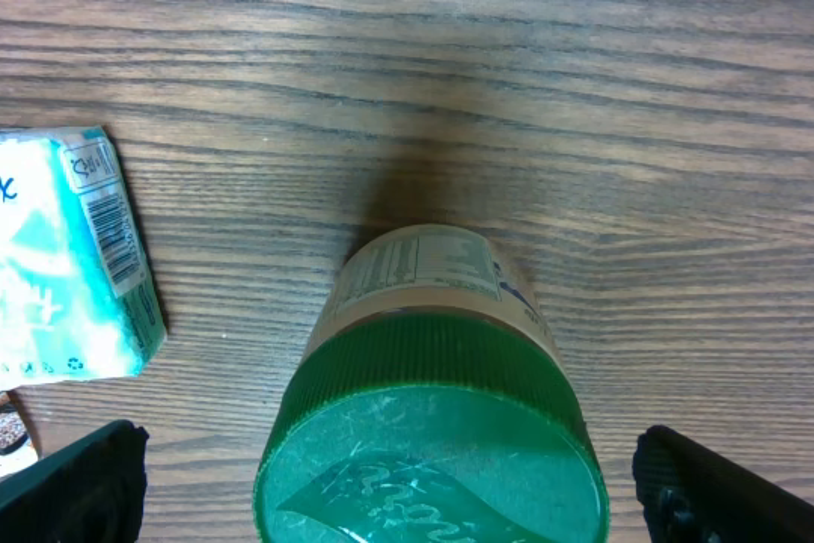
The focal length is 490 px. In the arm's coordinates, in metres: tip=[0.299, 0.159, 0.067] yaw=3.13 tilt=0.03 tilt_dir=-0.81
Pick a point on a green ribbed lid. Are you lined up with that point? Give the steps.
Green ribbed lid: pixel (428, 447)
Spot straight below the gripper: (401, 448)
Gap right in the image ≈ 0.004 m
Gap up in the image ≈ 0.012 m
Image right, in the arm's axes = (cos(yaw), sin(yaw)) = (cos(3.13), sin(3.13)) = (-1.000, 0.012)
Image up, in the arm's axes = (-sin(yaw), cos(yaw)) = (-0.012, -1.000)
Move = gap right * image right + gap up * image up = 0.004 * (-1.000, 0.012) + 0.012 * (-0.012, -1.000) = (-0.004, -0.012) m
New position = tip + move = (0.299, 0.159) + (-0.004, -0.012) = (0.295, 0.147) m
Distance to move = sqrt((-0.004)^2 + (-0.012)^2) = 0.013 m
Lined up (within 0.02 m)? 0.013 < 0.02, so yes
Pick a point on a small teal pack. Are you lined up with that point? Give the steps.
Small teal pack: pixel (33, 246)
Spot straight below the gripper: (401, 448)
Gap right in the image ≈ -0.105 m
Gap up in the image ≈ 0.021 m
Image right, in the arm's axes = (cos(yaw), sin(yaw)) = (cos(3.13), sin(3.13)) = (-1.000, 0.012)
Image up, in the arm's axes = (-sin(yaw), cos(yaw)) = (-0.012, -1.000)
Move = gap right * image right + gap up * image up = -0.105 * (-1.000, 0.012) + 0.021 * (-0.012, -1.000) = (0.105, -0.022) m
New position = tip + move = (0.299, 0.159) + (0.105, -0.022) = (0.404, 0.137) m
Distance to move = sqrt(0.105^2 + (-0.022)^2) = 0.107 m
Lined up (within 0.02 m)? 0.107 >= 0.02, so no
